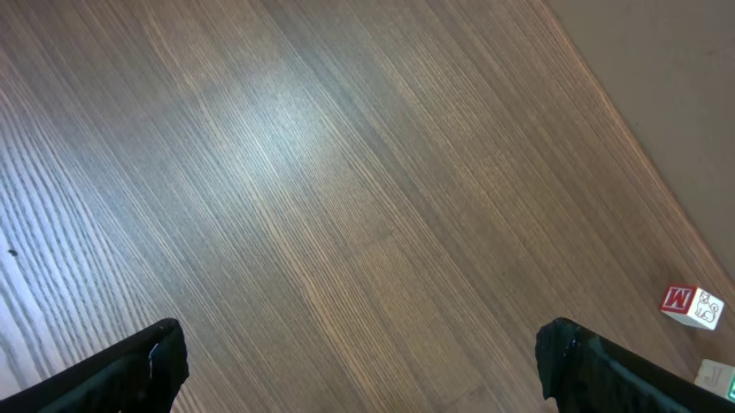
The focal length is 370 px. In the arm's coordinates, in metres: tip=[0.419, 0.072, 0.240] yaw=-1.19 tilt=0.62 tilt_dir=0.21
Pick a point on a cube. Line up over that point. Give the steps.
Cube: at (690, 304)
Spot straight below the gripper: (331, 285)
Gap right in the image: about 0.337 m
Gap up in the image: about -0.016 m
Image right, in the arm's axes = (cos(yaw), sin(yaw)) = (cos(-1.19), sin(-1.19)) = (0.372, -0.928)
Image up, in the arm's axes = (-sin(yaw), cos(yaw)) = (0.928, 0.372)
Move = gap right * image right + gap up * image up = 0.337 * (0.372, -0.928) + (-0.016) * (0.928, 0.372) = (0.111, -0.319) m
Target = tip + move = (0.419, 0.072) + (0.111, -0.319) = (0.530, -0.247) m
Length of the move = sqrt(0.111^2 + (-0.319)^2) = 0.338 m
Lined up before the move (within 0.02 m)? 0.338 >= 0.02, so no
